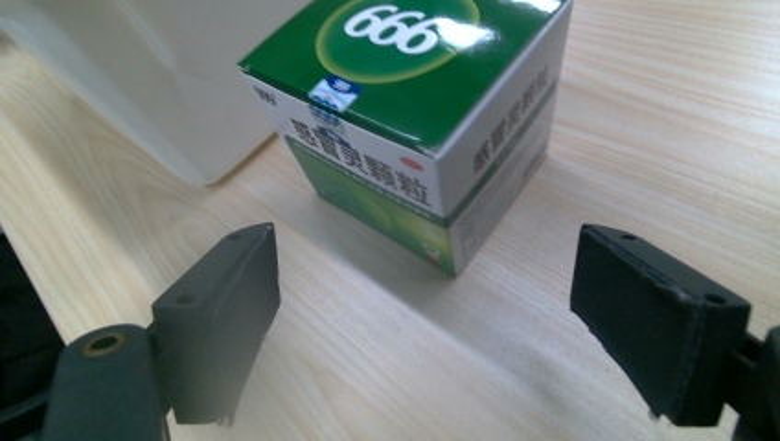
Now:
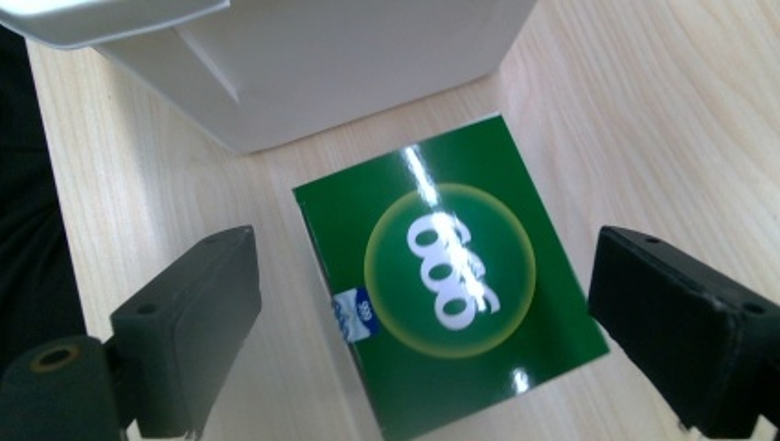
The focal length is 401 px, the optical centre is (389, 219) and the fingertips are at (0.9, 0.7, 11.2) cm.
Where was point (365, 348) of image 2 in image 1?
[358, 104]
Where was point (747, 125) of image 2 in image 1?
out of view
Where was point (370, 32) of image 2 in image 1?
out of view
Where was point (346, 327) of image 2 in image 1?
[333, 105]
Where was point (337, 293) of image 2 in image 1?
[310, 89]
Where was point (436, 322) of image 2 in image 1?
[409, 55]
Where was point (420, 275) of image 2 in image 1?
[373, 42]
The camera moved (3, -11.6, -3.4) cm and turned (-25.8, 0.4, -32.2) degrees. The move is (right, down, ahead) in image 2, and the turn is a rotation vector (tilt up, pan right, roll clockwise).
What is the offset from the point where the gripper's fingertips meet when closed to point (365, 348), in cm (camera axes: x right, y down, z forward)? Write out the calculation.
In image 1: (358, 104)
Lens distortion: small
Corrected for the turn = (358, 104) rotated by (25.8, -0.4, 32.2) degrees = (491, -127)
Disparity in y = -127 - 348 = -475 px
Pixels from centre = -127 - 219 = -346 px
Depth = (focal length · move down - pixels from centre · move ahead) / disparity = (401 · (-11.6) - (-346) · (-3.4)) / (-475) = (-4651.6 - 1176.4) / (-475) = -5828 / (-475) = 12.3 cm
Right of the camera = (x - centre x) · depth / focal length = (365 - 389) · 12.3 / 401 = -0.7 cm
Down from the camera = (y - centre y) · depth / focal length = (348 - 219) · 12.3 / 401 = 4.0 cm
Offset = (right, down, depth) - fingertips = (-0.7, 4.0, 12.3) - (0.9, 0.7, 11.2) = (-1.6, 3.3, 1.1) cm
Between the fingers? no
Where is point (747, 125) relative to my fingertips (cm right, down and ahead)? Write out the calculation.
In image 1: out of view, so can't triangulate
Depth by eye ≈ 21.3 cm
Right of the camera ≈ 19.2 cm
Down from the camera ≈ -5.1 cm
Offset = (right, down, depth) - fingertips = (19.2, -5.1, 21.3) - (0.9, 0.7, 11.2) = (18.3, -5.8, 10.1) cm
Between the fingers? no
